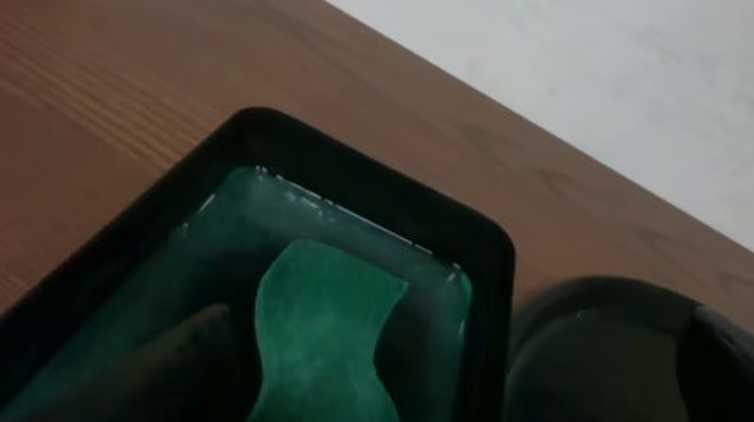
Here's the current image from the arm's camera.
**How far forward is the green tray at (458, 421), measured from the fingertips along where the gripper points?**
About 12.2cm.

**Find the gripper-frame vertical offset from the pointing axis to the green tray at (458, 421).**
Down: 18.3cm.

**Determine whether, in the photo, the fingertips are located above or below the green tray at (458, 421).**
Above.

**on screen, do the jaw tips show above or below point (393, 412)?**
Above.

